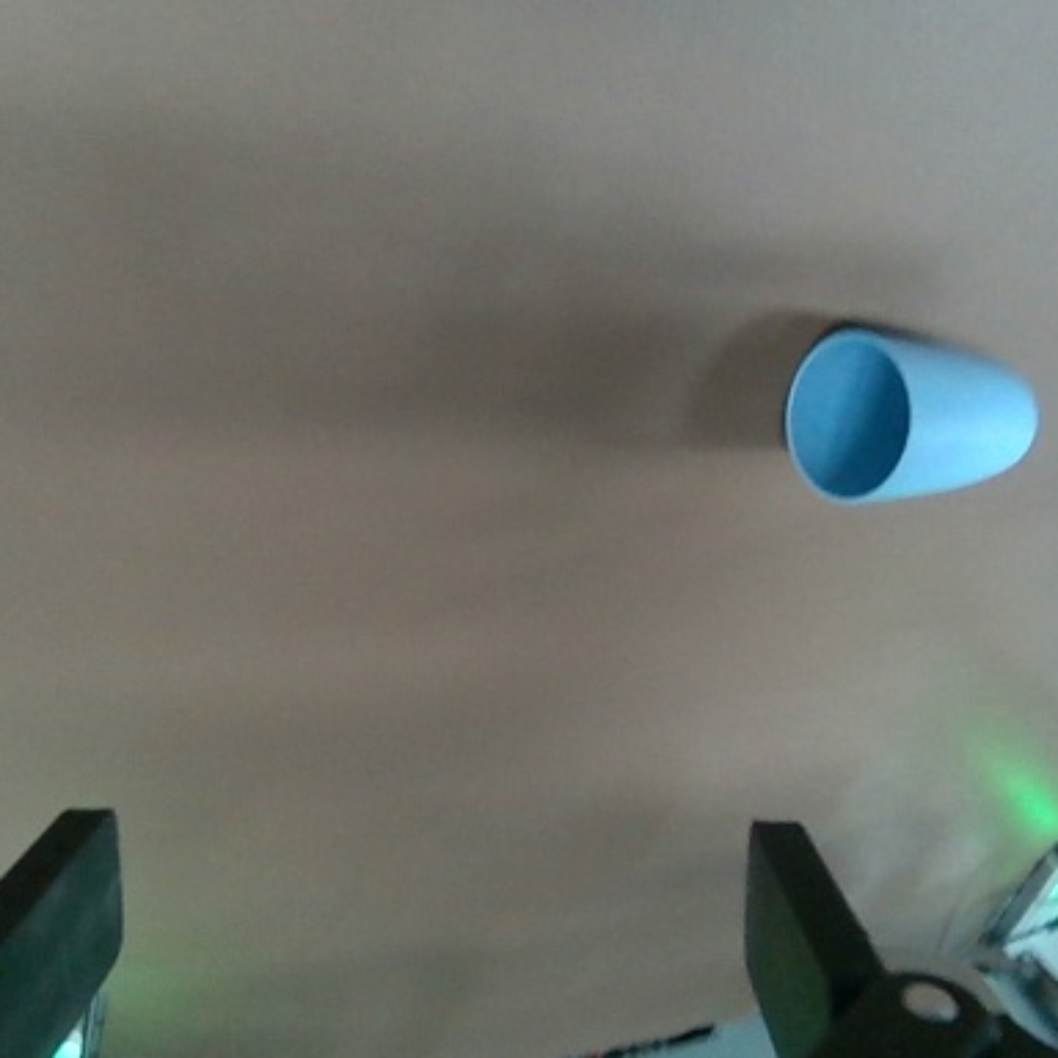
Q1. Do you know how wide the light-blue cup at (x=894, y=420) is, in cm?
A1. It's about 7.2 centimetres across.

